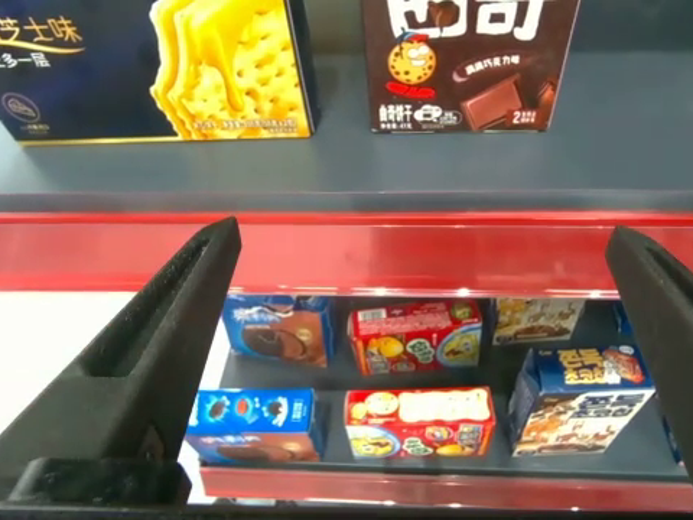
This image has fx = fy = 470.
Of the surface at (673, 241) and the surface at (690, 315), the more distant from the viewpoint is the surface at (673, 241).
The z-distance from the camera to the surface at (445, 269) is 20.1 centimetres.
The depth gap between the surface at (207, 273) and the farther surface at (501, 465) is 35.0 centimetres.
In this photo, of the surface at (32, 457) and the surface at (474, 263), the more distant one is the surface at (474, 263).
